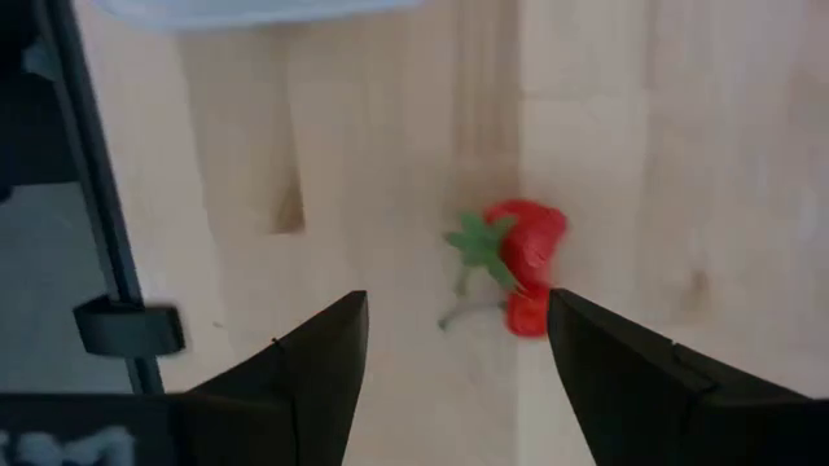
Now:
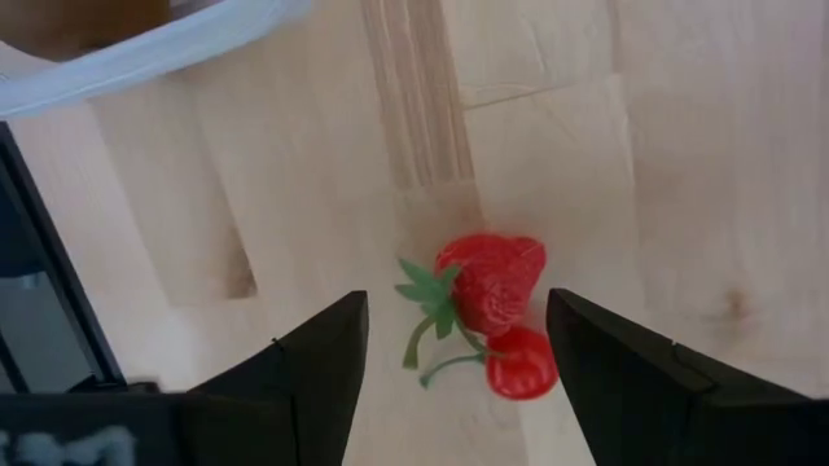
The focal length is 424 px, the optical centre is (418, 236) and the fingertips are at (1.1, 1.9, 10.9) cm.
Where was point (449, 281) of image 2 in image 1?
[497, 229]
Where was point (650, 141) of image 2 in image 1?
[660, 146]
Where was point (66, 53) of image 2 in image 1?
out of view
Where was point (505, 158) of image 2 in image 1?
[549, 142]
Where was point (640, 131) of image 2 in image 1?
[654, 137]
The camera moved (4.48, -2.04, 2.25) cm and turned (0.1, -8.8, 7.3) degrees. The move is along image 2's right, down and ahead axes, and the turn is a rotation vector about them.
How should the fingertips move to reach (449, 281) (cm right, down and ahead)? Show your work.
In image 1: (497, 229)
Lens distortion: small
Corrected for the turn = (497, 229) rotated by (-0.1, 8.8, -7.3) degrees = (565, 215)
Shift in x = 565 − 449 = 116 px
Pixels from centre = 565 − 418 = 147 px
Depth = (focal length × move right − pixels from centre × move ahead) ÷ shift = (424 × 4.48 − 147 × 2.25) ÷ 116 = (1899.52 − 330.75) ÷ 116 = 1568.77 ÷ 116 = 13.5 cm
Right of the camera = (x − centre x) × depth ÷ focal length = (449 − 418) × 13.5 ÷ 424 = 1.0 cm
Down from the camera = (y − centre y) × depth ÷ focal length = (281 − 236) × 13.5 ÷ 424 = 1.4 cm
From the fingertips = (right, down, depth) − fingertips = (1.0, 1.4, 13.5) − (1.1, 1.9, 10.9) = (-0.1, -0.5, 2.6) cm
Is that point where the fingertips would close? no
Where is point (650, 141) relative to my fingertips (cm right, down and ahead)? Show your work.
In image 1: (660, 146)
Lens distortion: small
Corrected for the turn = (660, 146) rotated by (-0.1, 8.8, -7.3) degrees = (740, 100)
Shift in x = 740 − 650 = 90 px
Pixels from centre = 740 − 418 = 322 px
Depth = (focal length × move right − pixels from centre × move ahead) ÷ shift = (424 × 4.48 − 322 × 2.25) ÷ 90 = (1899.52 − 724.5) ÷ 90 = 1175.02 ÷ 90 = 13.1 cm
Right of the camera = (x − centre x) × depth ÷ focal length = (650 − 418) × 13.1 ÷ 424 = 7.2 cm
Down from the camera = (y − centre y) × depth ÷ focal length = (141 − 236) × 13.1 ÷ 424 = -2.9 cm
From the fingertips = (right, down, depth) − fingertips = (7.2, -2.9, 13.1) − (1.1, 1.9, 10.9) = (6.1, -4.8, 2.2) cm
Is that point where the fingertips would close? no
